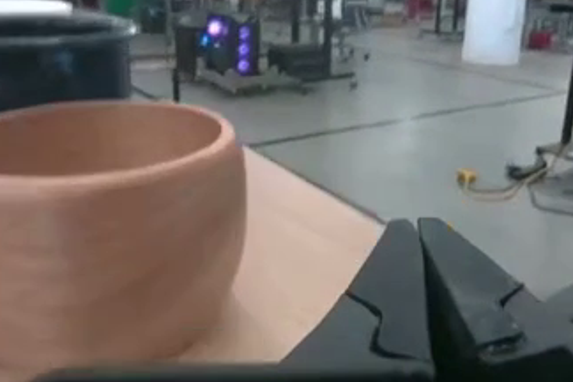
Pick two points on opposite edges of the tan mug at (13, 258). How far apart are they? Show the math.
True size ≈ 8.5 cm
Endpoints: (10, 112), (16, 368)
Apparent size = sqrt((16 - 10)^2 + (368 - 112)^2) = 256 px
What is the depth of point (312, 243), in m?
0.26
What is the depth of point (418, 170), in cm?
323.9
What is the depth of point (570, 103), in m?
3.40
